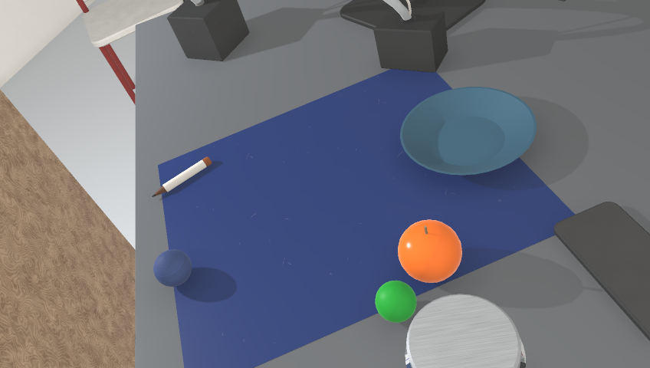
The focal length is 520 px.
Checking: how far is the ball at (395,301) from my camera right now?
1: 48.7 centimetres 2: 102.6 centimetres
1
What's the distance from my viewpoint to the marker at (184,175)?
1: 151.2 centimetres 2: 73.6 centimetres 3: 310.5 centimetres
2
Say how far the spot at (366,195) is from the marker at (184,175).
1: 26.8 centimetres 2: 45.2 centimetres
1
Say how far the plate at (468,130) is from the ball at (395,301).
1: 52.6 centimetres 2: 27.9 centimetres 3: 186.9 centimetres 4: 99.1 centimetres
2
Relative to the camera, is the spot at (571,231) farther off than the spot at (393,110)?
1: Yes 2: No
2
